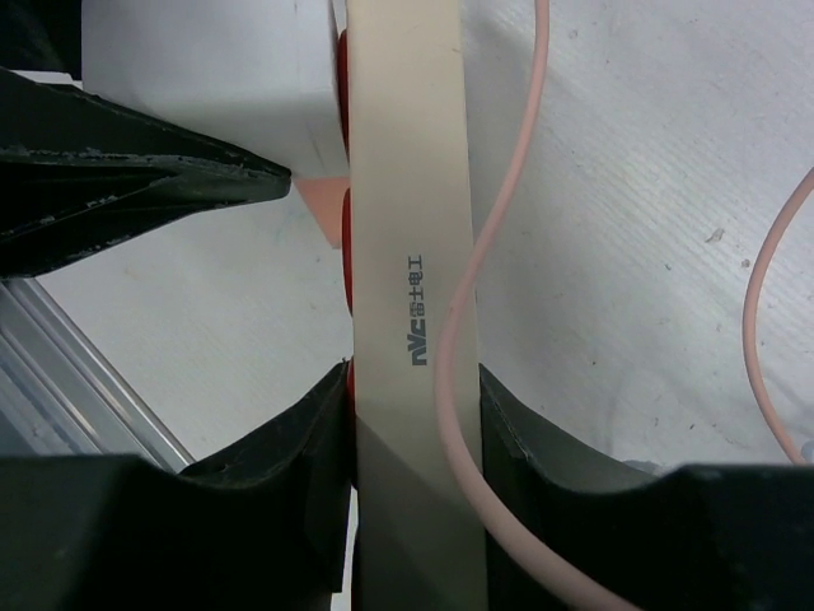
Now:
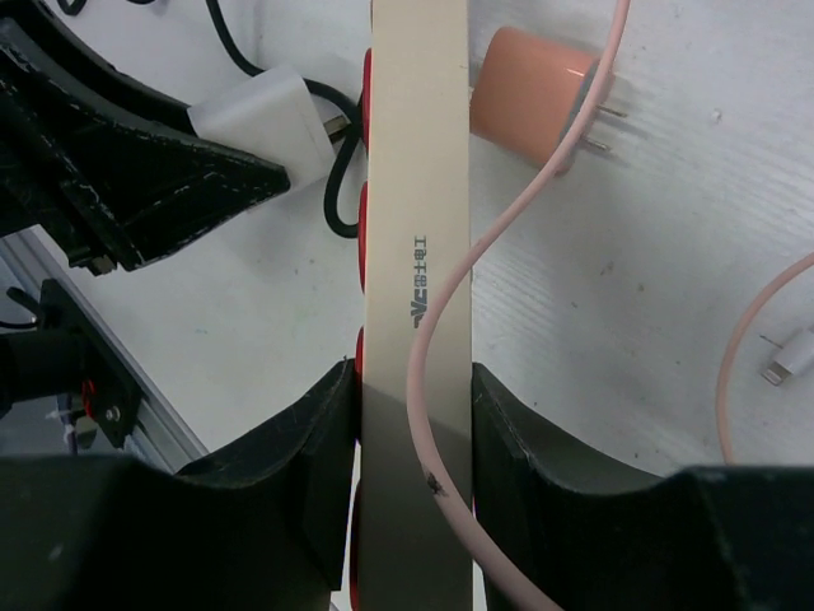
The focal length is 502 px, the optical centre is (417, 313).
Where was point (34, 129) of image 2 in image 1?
out of view
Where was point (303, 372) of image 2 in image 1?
[281, 283]
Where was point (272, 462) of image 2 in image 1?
on the gripper
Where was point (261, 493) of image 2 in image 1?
on the gripper
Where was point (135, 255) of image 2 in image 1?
moved
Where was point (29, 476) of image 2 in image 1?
on the gripper
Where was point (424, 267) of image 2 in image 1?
moved
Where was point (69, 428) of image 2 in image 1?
out of view
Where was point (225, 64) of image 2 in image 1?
out of view
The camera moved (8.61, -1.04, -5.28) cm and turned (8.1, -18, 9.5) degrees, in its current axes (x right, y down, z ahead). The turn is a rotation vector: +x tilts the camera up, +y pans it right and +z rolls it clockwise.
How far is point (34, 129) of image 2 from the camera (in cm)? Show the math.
In image 1: out of view, so can't triangulate
Estimated depth ≈ 17.6 cm
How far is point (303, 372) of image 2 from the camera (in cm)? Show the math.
In image 1: (281, 283)
Lens distortion: small
Corrected for the turn = (281, 283) rotated by (-8.1, 18, -9.5) degrees = (444, 363)
Shift in x = 444 - 303 = 141 px
Pixels from centre = 444 - 417 = 27 px
Depth = (focal length × move right - pixels from centre × move ahead) / shift = (502 × 8.61 - 27 × (-5.28)) / 141 = (4322.22 - (-142.56)) / 141 = 4464.78 / 141 = 31.7 cm
